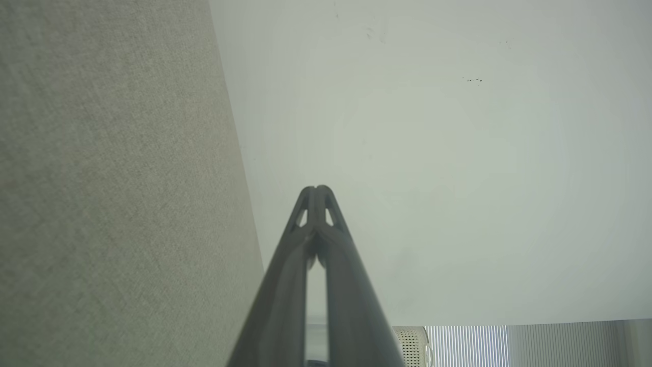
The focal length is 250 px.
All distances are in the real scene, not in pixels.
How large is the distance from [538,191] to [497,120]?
0.304 meters

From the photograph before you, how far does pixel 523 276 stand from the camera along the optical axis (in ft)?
2.758

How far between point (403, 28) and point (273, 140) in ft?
1.296

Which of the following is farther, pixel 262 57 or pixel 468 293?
pixel 468 293

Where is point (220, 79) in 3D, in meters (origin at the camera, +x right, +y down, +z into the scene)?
(-0.139, -0.129, 0.329)

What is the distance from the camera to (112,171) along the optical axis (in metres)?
0.160

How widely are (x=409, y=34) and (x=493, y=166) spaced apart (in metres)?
0.433

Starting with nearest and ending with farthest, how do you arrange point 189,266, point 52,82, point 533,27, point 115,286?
point 52,82 < point 115,286 < point 189,266 < point 533,27

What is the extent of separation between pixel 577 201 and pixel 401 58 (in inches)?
28.26

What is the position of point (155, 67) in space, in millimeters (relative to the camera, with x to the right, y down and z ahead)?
(-139, -89, 199)

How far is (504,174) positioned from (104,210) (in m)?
0.851

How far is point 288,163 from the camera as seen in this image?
69.7cm

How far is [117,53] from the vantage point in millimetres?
162

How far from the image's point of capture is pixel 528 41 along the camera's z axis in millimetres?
512

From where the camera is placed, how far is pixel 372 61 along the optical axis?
0.549 meters

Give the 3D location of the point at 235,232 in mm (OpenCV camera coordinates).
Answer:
(-133, 85, 370)

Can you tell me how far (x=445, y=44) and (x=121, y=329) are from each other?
0.668 metres

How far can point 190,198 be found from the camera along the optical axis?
0.252m

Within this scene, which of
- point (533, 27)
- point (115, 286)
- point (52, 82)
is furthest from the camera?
point (533, 27)

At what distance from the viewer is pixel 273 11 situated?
0.499 m

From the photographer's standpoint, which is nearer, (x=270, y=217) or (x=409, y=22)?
(x=409, y=22)

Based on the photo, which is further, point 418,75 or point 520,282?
point 520,282

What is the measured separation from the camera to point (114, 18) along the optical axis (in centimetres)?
15.7
